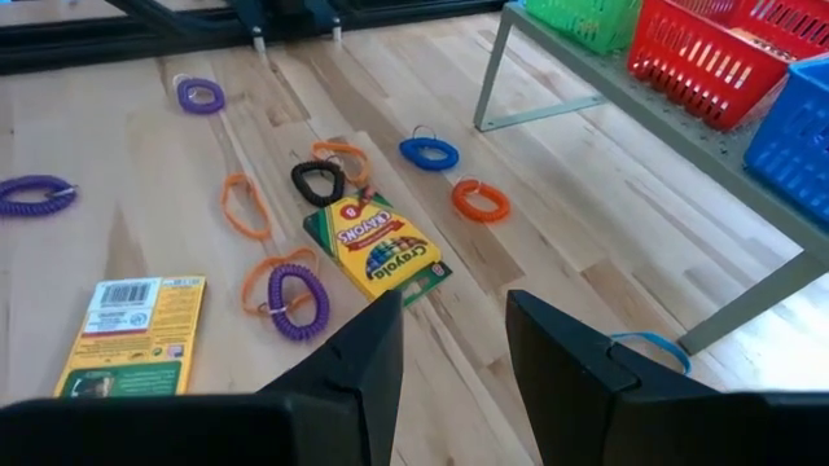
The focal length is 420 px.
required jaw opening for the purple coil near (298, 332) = 1.6 inches.
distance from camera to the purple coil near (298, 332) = 11.4 inches.
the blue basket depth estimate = 9.0 inches.
